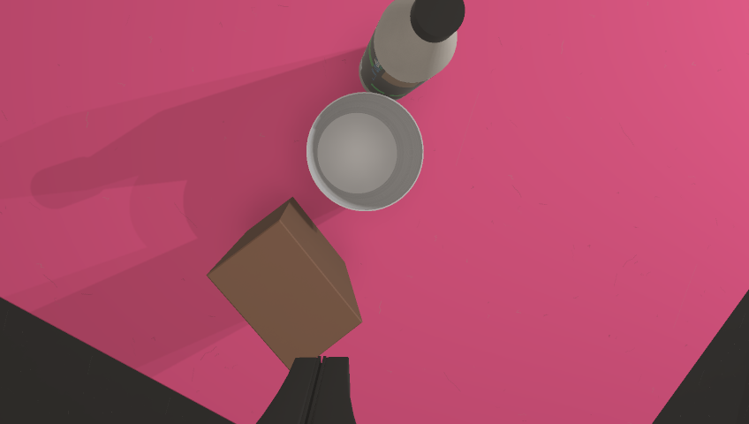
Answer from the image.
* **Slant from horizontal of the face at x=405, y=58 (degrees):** 66 degrees
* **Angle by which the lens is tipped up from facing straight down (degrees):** 11 degrees
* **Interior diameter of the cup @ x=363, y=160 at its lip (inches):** 3.8 inches
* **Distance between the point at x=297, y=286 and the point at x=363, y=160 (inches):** 7.5 inches
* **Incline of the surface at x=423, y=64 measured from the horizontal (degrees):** 66 degrees
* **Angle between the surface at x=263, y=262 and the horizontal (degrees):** 0 degrees
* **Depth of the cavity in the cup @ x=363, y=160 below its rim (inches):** 2.8 inches
